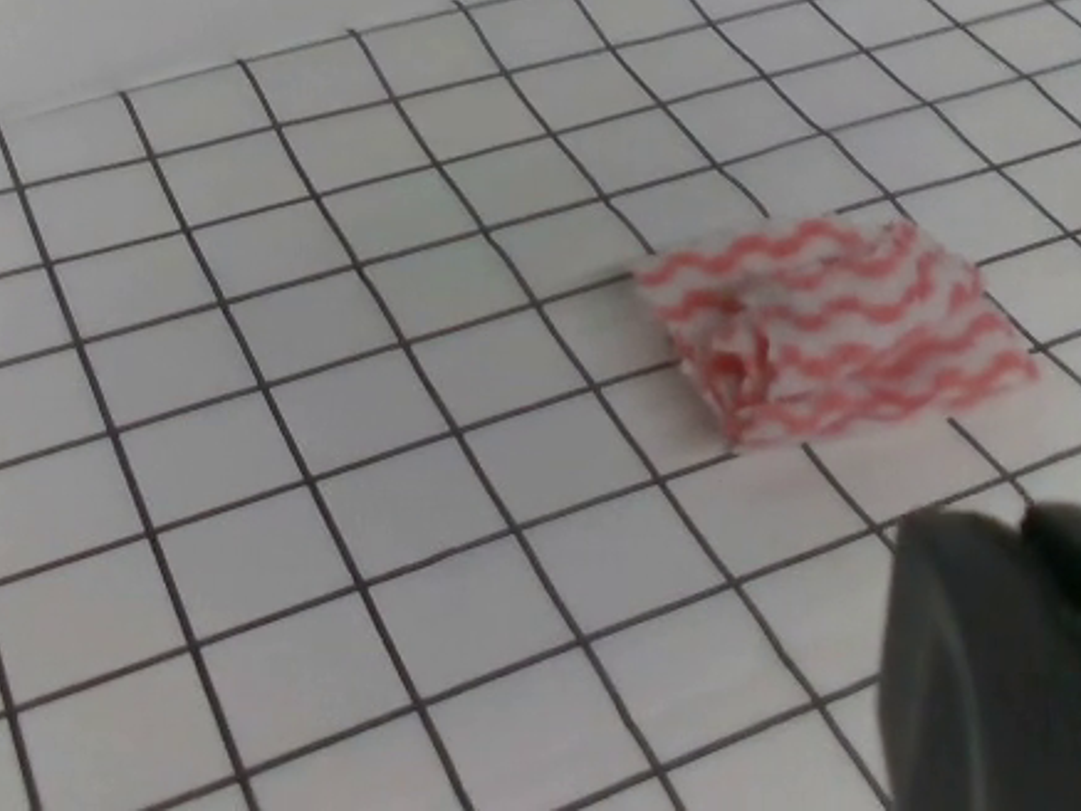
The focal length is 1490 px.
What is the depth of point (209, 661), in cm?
40.3
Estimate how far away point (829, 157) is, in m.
0.566
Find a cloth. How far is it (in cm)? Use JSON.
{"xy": [822, 327], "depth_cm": 48.8}
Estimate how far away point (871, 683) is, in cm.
40.1
